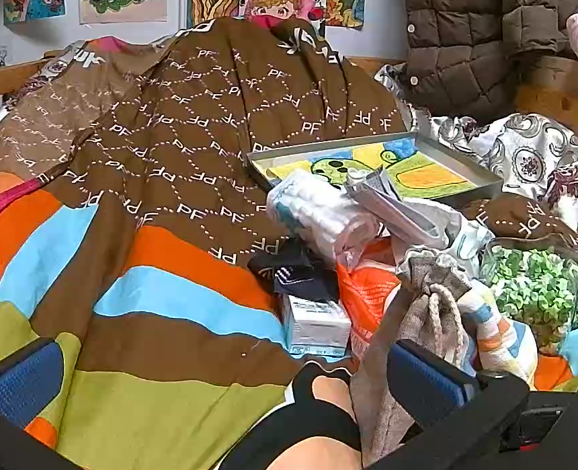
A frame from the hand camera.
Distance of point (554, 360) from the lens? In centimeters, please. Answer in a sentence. Point (554, 360) appears at a camera distance of 43.8 cm.
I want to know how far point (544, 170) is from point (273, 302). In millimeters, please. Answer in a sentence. In the real scene, point (544, 170) and point (273, 302) are separated by 602 mm, point to point.
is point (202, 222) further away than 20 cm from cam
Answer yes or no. Yes.
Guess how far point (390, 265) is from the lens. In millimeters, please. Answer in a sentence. The estimated depth of point (390, 265) from the camera is 494 mm.
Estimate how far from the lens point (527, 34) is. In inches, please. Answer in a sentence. The camera sees point (527, 34) at a depth of 34.5 in.
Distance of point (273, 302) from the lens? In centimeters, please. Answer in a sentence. From the viewpoint of this photo, point (273, 302) is 51.1 cm away.
